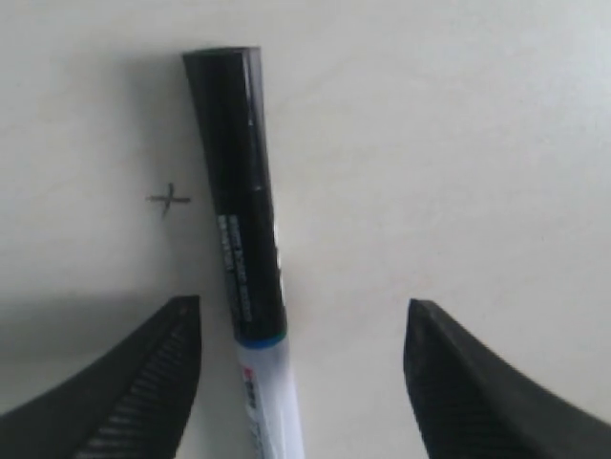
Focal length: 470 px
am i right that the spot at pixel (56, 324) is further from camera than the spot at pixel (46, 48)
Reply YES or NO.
YES
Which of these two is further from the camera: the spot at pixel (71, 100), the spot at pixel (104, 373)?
The spot at pixel (71, 100), I'd say.
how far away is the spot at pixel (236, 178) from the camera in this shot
Roughly 11.0 cm from the viewpoint.
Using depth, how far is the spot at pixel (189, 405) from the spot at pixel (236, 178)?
~5.4 cm
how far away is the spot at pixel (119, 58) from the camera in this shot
Around 10.7 cm.
